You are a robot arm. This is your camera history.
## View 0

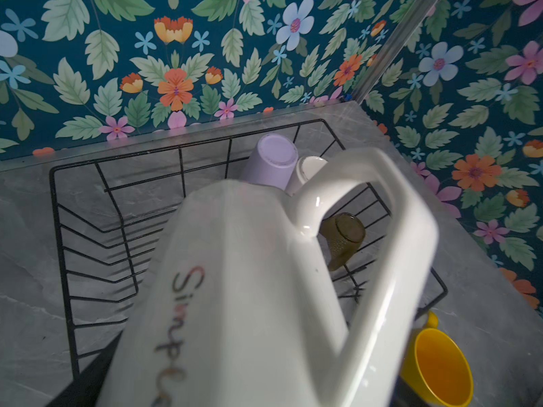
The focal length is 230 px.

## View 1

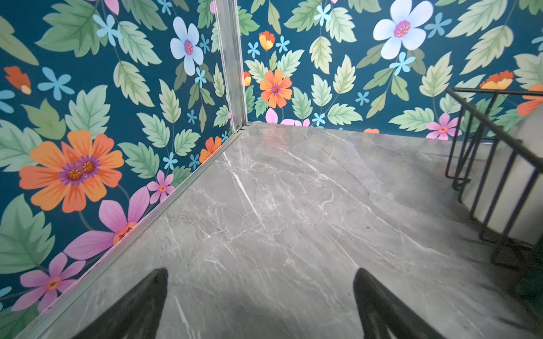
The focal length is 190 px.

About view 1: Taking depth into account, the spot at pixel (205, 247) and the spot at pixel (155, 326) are 14.2 cm apart.
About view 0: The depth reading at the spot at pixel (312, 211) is 9.0 cm.
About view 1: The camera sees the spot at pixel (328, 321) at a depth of 15.9 cm.
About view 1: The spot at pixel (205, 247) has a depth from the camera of 22.3 cm.
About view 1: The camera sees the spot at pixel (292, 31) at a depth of 41.6 cm.
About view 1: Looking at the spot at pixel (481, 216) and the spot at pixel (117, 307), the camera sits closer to the spot at pixel (117, 307).
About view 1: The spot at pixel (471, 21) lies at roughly 31.7 cm from the camera.
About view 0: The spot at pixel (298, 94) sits 64.8 cm from the camera.
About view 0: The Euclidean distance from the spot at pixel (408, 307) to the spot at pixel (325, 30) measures 61.2 cm.
